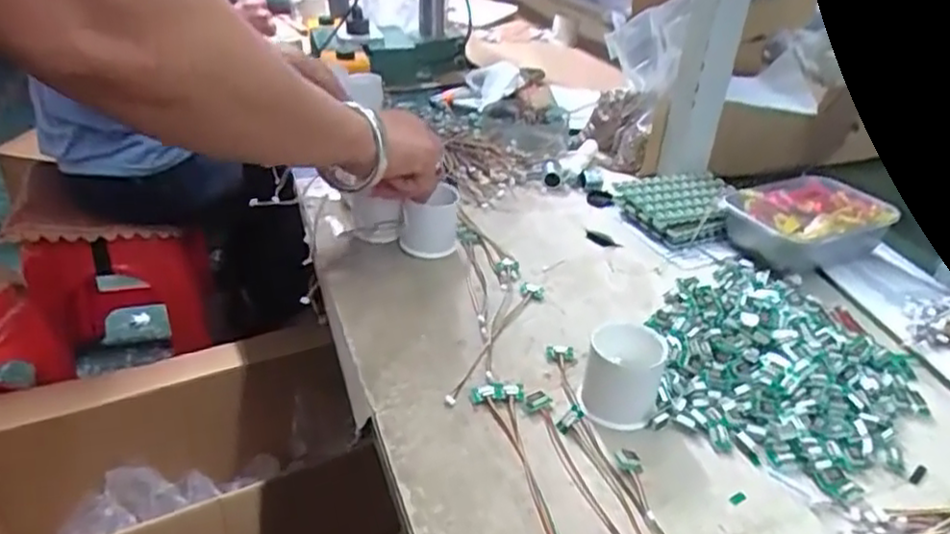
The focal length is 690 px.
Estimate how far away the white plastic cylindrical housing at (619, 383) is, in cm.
45.7
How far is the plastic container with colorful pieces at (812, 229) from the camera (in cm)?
66.0
